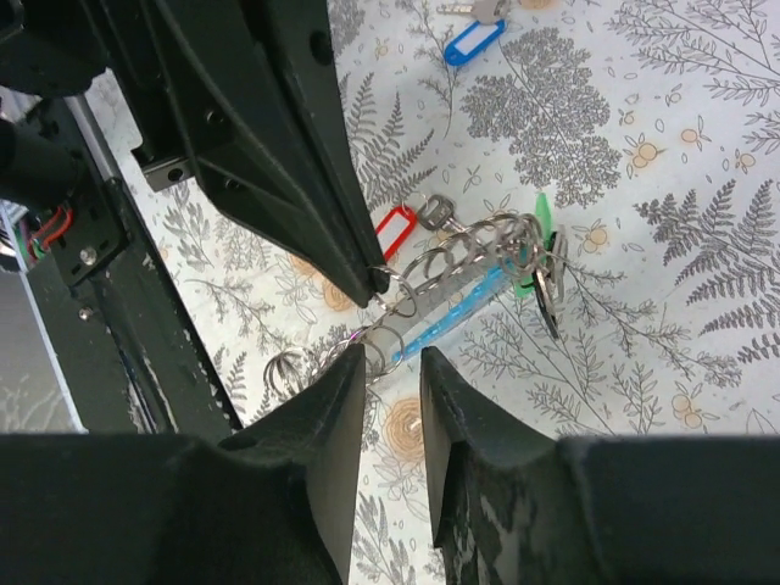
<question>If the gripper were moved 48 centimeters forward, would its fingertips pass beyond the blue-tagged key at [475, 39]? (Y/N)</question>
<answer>Y.</answer>
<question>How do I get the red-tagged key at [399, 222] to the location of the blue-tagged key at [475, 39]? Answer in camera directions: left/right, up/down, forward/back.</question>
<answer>5.4 centimeters right, 12.9 centimeters up, 0.4 centimeters forward.</answer>
